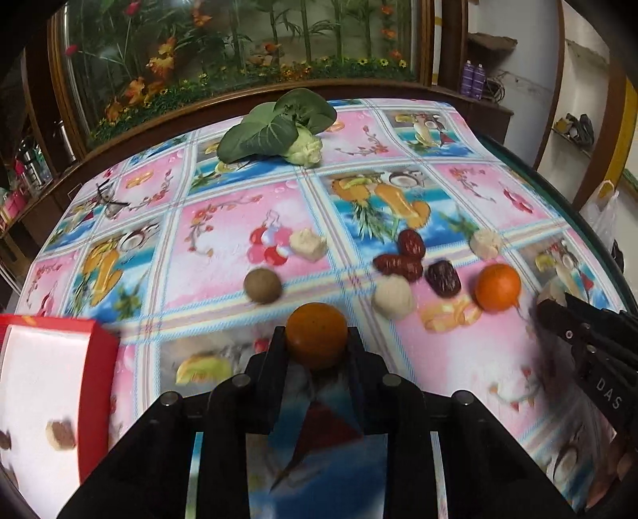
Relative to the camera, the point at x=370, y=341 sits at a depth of 12 centimetres.
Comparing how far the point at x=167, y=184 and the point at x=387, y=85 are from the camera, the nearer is the point at x=167, y=184.
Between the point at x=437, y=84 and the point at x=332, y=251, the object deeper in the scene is the point at x=437, y=84.
